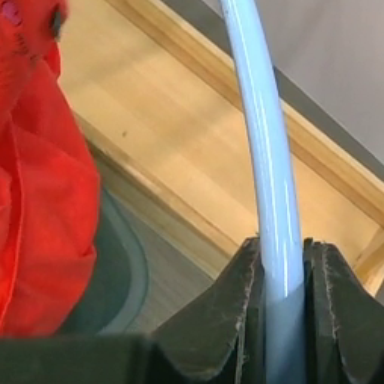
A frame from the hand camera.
please estimate depth for the blue bar located at <251, 46>
(in millimetres) Answer in JSON.
=> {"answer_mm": 126}
What depth does the camera see pixel <349, 352> at? (in millimetres) Answer in JSON.
=> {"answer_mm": 74}
What is the distance between the camera and pixel <181, 24>? (in millimetres) Answer in JSON.
=> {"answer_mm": 757}
How far are pixel <339, 277> and the blue bar located at <251, 46> from each other? (in millimetres) Answer in JSON.
=> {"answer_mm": 52}
What's the camera's distance to pixel <6, 177>? (in millimetres) Answer in JSON.
=> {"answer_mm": 410}
